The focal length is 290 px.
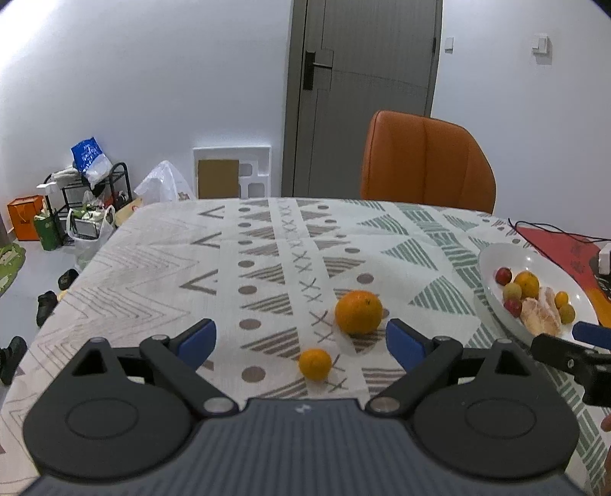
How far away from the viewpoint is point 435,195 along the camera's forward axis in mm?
761

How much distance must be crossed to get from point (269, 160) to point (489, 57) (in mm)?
1327

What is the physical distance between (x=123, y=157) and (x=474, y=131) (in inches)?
77.55

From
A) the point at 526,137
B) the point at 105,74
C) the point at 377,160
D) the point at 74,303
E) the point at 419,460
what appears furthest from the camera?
the point at 105,74

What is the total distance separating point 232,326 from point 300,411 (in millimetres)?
187

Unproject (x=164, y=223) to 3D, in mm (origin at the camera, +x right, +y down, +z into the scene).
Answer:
(-203, -46, 382)

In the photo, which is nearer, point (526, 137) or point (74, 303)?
point (74, 303)

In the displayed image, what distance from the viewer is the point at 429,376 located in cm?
7.0

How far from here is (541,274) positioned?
303 mm

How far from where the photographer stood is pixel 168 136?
141.2 cm

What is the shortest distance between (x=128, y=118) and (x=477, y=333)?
183.2cm

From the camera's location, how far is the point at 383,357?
22.4 centimetres

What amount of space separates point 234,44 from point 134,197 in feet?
3.620

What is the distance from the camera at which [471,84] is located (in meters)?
1.048

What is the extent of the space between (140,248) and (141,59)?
59.84 inches

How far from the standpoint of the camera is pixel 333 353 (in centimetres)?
22.4

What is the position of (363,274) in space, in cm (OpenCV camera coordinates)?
(6.6, 2.1, 30.5)

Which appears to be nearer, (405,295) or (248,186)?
(405,295)

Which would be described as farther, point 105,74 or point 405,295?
point 105,74

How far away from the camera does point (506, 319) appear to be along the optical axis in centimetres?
22.5

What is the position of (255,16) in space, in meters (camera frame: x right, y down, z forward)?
(-0.250, -1.263, 1.097)

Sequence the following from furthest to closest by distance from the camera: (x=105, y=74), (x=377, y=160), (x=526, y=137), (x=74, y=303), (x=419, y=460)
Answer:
(x=105, y=74) > (x=526, y=137) > (x=377, y=160) > (x=74, y=303) > (x=419, y=460)

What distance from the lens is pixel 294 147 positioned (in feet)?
5.064
